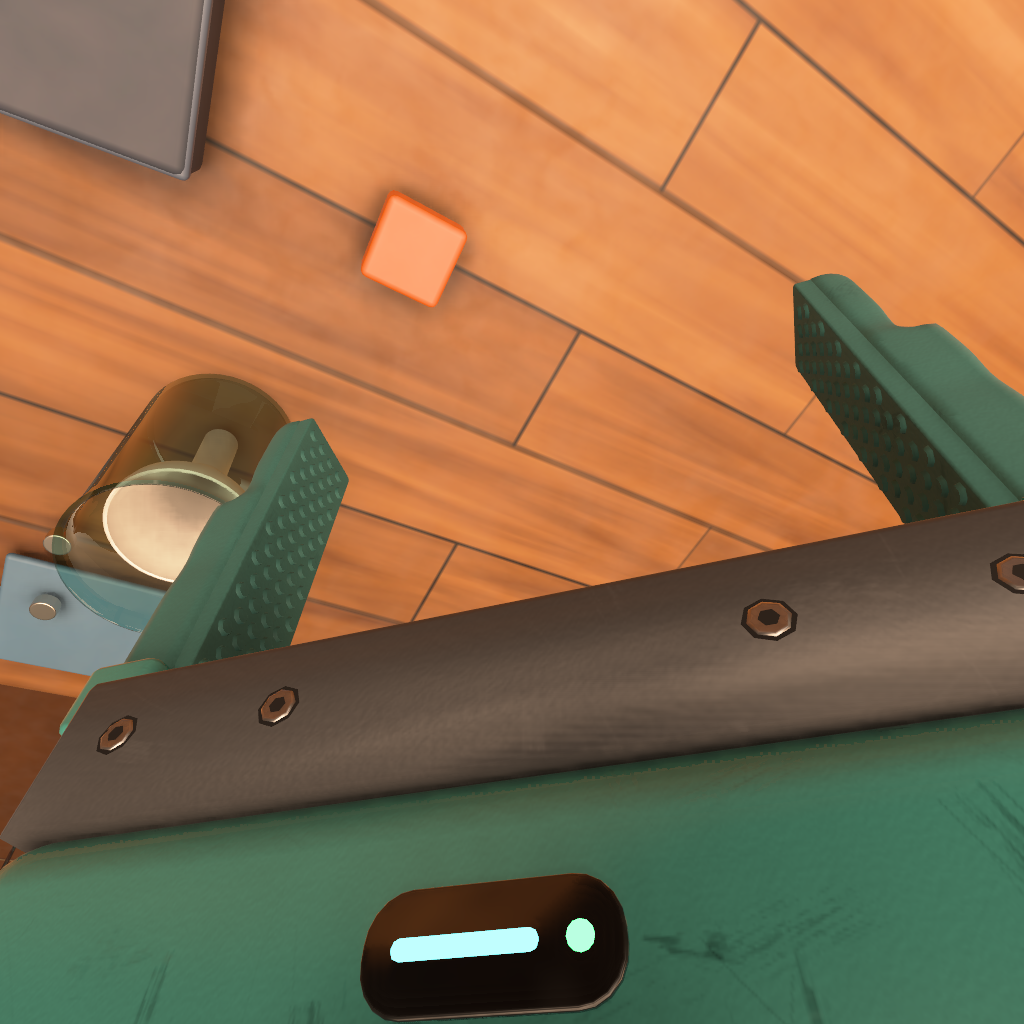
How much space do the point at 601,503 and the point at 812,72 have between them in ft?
0.94

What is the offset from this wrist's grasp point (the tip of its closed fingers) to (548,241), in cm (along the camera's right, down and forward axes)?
(1.3, -13.0, 22.4)

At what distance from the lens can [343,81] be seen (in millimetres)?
316

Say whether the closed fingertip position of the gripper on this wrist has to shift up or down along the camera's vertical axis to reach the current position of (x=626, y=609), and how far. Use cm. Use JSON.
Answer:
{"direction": "down", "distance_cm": 3.8}

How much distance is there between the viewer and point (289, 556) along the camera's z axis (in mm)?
131

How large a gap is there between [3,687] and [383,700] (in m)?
1.85

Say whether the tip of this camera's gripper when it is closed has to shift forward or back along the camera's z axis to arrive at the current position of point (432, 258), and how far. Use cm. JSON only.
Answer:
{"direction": "forward", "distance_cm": 19.4}

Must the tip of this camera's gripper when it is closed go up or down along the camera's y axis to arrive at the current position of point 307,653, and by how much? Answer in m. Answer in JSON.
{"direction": "down", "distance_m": 0.044}

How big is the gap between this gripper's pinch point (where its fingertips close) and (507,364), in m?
0.27

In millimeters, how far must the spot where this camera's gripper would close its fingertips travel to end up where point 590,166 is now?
265

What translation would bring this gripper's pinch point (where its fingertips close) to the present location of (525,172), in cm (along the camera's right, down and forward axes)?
(0.0, -15.8, 20.2)

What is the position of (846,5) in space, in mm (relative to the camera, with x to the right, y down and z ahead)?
(174, -263, 333)

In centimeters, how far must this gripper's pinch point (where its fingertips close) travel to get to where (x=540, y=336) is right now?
26.9

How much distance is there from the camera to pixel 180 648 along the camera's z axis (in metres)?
0.10

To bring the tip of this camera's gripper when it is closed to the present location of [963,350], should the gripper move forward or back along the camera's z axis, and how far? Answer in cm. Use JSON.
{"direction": "back", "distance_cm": 5.1}

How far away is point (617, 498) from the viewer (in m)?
0.49

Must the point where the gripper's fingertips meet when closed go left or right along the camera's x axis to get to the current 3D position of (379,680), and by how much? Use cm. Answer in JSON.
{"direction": "left", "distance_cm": 2.2}

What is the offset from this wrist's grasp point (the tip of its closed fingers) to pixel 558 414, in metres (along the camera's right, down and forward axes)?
(0.024, -0.039, 0.288)

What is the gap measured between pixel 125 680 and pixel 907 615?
86 millimetres

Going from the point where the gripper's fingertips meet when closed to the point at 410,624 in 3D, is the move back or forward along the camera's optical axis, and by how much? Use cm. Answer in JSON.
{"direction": "back", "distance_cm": 7.8}
